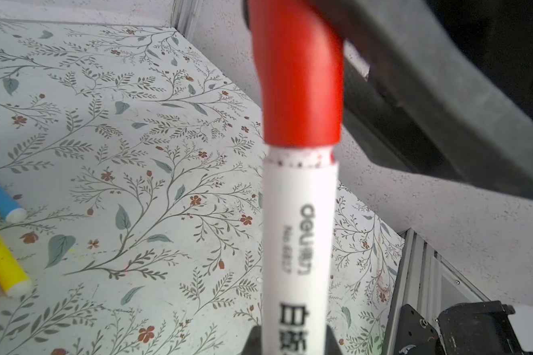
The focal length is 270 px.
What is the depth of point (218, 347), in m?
0.278
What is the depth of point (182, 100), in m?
0.494
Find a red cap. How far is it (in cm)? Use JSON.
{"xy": [295, 43], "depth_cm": 4.5}
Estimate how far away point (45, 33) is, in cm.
42.4
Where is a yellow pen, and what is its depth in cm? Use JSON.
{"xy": [9, 274], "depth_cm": 22.1}
